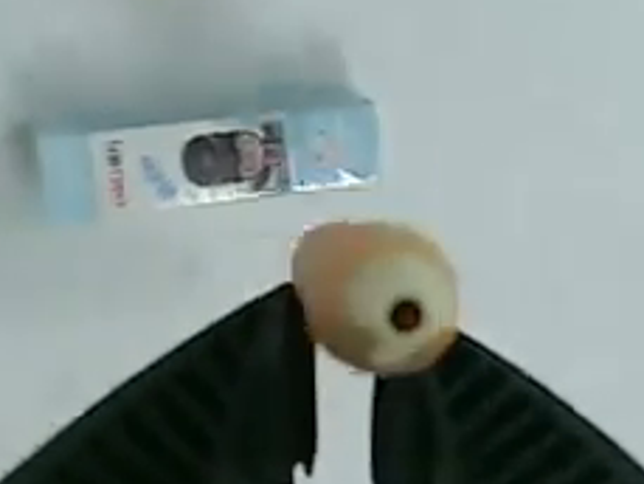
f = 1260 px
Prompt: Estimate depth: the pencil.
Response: 0.13 m

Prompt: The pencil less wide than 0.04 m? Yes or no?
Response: yes

